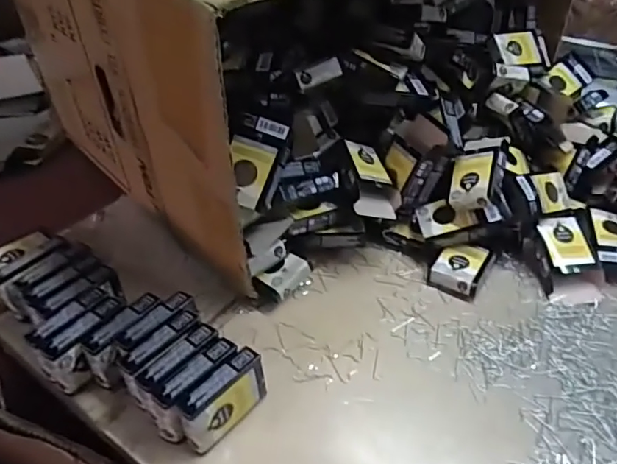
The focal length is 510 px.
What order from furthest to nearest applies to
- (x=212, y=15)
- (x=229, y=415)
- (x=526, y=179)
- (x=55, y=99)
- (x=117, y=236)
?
(x=55, y=99), (x=117, y=236), (x=526, y=179), (x=229, y=415), (x=212, y=15)

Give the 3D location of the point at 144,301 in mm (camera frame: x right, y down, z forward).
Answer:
(-149, 63, 482)

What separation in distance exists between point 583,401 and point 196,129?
411mm

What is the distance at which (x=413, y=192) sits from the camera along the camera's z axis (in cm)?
55.9

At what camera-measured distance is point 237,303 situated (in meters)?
0.545

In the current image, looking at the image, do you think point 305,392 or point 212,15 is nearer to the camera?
point 212,15

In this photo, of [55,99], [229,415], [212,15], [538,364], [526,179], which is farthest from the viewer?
[55,99]

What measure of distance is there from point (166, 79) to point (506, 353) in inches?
15.76

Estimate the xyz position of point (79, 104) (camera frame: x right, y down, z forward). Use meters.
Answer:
(-0.285, -0.160, 0.654)

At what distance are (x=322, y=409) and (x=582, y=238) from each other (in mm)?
336

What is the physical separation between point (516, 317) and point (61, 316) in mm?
437

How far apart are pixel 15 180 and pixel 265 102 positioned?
1.506ft

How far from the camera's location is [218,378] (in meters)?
0.414

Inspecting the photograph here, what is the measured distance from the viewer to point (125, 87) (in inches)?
19.98

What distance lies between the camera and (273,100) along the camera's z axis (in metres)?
0.518

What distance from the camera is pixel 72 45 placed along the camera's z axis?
0.569m

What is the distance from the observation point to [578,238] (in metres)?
0.543

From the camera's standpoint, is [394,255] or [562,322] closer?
[562,322]

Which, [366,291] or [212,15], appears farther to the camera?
[366,291]

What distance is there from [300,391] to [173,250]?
0.848ft

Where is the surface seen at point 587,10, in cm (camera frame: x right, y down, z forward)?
(110.9, -87.6, 189.9)

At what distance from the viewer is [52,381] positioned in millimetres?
471

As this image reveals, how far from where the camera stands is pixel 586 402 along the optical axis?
0.439m
